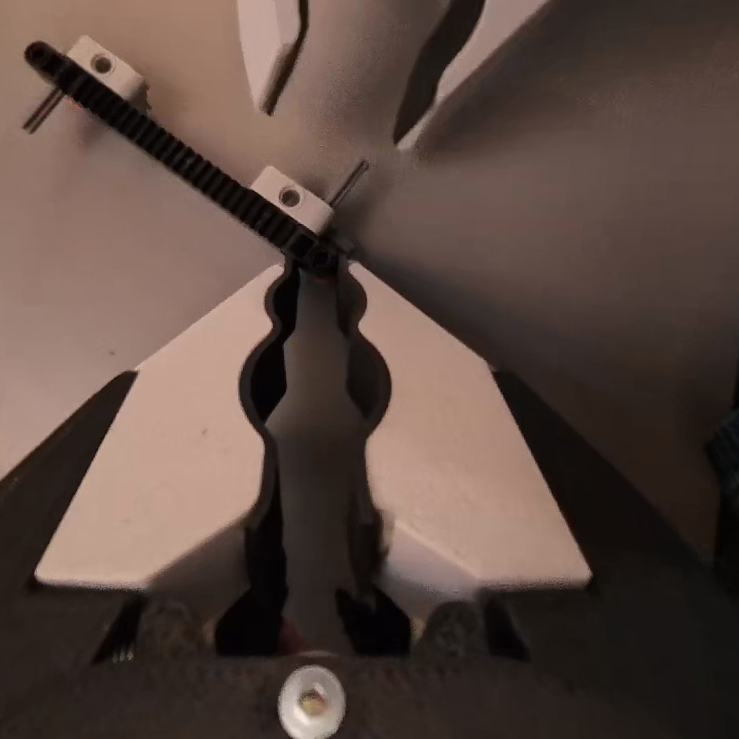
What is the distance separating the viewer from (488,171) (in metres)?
0.161

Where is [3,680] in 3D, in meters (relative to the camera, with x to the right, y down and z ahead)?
(-0.037, 0.030, 0.054)

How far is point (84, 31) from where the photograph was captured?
0.154m

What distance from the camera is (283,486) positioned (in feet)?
0.499

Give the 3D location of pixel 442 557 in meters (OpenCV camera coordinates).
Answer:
(0.008, 0.022, 0.069)

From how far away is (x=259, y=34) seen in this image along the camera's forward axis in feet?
0.364

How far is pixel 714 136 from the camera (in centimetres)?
16.6

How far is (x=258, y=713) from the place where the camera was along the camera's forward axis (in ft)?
0.166

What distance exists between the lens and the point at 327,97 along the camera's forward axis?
15.9 cm

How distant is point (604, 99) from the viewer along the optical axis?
16.5cm

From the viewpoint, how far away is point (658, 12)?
16.7 cm
